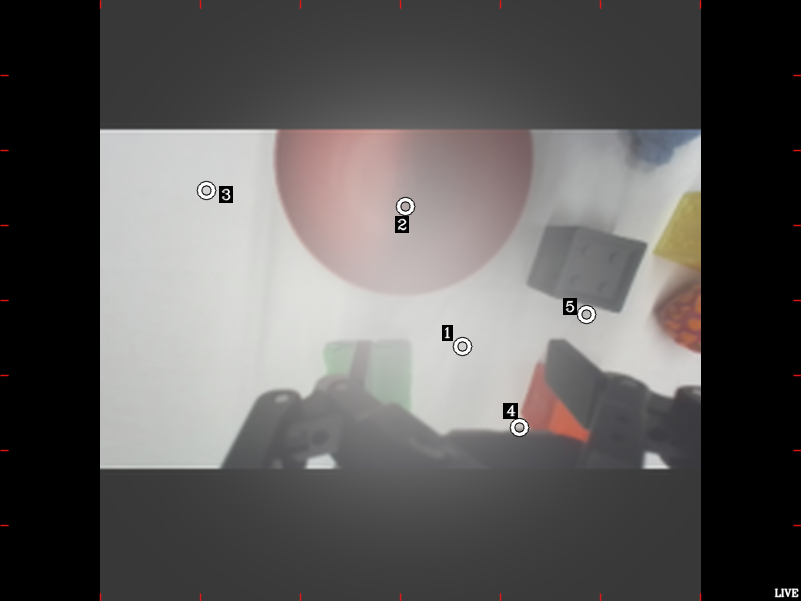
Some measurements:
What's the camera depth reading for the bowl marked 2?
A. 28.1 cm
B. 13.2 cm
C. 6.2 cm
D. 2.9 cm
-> A
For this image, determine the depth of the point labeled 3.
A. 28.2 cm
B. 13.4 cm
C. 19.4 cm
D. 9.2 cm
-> A
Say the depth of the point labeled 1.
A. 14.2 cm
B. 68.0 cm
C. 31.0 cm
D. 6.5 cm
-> C
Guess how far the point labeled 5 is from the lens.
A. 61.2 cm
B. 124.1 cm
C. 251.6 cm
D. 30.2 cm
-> D
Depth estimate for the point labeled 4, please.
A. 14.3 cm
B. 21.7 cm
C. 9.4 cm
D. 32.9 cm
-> D
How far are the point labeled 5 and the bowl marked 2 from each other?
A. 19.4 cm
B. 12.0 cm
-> A
